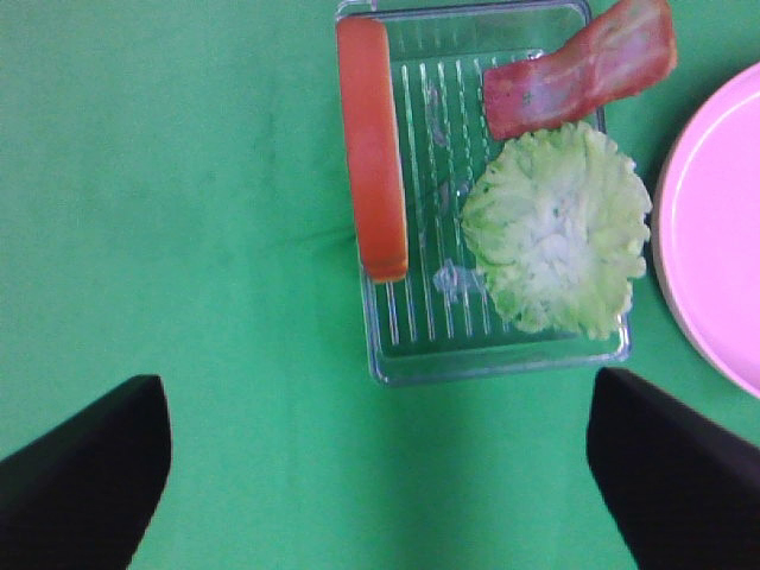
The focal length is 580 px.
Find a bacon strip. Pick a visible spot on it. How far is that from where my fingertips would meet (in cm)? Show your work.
Where the fingertips would meet: at (377, 413), depth ≈ 12.1 cm
Bacon strip: at (621, 54), depth ≈ 28.2 cm
Forward = object depth - fingertip depth = 28.2 - 12.1 = 16.1 cm
Right of the fingertips ≈ 11.7 cm
Down from the fingertips ≈ -13.0 cm
Total distance = sqrt(forward^2 + right^2 + down^2) = sqrt(16.1^2 + 11.7^2 + (-13.0)^2) = 23.8 cm
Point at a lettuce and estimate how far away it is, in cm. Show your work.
Position in the image: (555, 228)
Opposite edges: (545, 328), (564, 125)
Size in the image = sqrt((564 - 545)^2 + (328 - 125)^2) = 204 px
Actual size ≈ 11.5 cm
Depth = focal length * actual size / size in the image = 580 * 11.5 / 204 = 32.7 cm
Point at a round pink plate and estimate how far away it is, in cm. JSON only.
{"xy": [705, 219], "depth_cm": 34.4}
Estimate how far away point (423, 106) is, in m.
0.347
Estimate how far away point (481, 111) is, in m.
0.348
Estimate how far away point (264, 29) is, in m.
0.343
